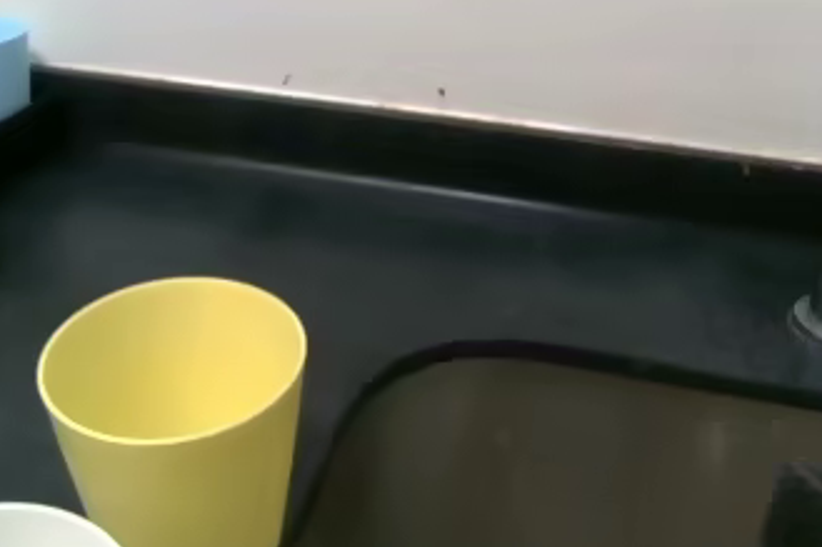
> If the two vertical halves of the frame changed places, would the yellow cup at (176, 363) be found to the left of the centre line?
no
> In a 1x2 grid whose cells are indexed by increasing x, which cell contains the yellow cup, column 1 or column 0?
column 0
